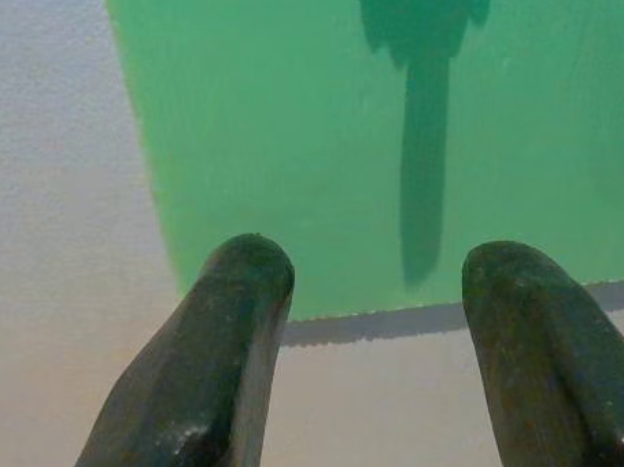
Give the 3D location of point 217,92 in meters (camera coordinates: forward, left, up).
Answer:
(0.183, 0.031, 0.047)

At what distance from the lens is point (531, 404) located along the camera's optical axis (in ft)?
0.23

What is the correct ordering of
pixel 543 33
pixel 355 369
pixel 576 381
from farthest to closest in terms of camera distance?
pixel 355 369 → pixel 543 33 → pixel 576 381

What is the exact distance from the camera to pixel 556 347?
0.07m

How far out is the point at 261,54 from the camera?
176 millimetres

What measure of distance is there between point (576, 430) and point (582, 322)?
0.01 m

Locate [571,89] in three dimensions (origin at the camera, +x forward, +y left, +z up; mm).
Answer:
(195, -94, 52)

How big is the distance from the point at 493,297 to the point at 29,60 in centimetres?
16.2

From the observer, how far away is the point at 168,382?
0.204 feet

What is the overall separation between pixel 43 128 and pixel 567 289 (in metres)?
0.18

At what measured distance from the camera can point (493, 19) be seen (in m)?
0.18

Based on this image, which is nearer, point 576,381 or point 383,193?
point 576,381

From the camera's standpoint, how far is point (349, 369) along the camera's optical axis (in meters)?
0.28

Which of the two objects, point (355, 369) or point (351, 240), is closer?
point (351, 240)

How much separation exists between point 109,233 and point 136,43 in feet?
0.26

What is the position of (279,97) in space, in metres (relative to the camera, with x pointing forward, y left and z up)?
(0.185, 0.011, 0.046)

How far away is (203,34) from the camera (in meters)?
0.17

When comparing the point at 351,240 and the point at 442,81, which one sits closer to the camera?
the point at 442,81

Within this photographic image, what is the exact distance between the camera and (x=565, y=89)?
0.638 ft

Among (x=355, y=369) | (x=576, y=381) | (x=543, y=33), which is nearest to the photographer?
(x=576, y=381)

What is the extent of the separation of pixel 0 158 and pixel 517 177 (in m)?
0.19

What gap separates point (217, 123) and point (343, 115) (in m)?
0.04

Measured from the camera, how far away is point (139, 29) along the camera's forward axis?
16.9cm
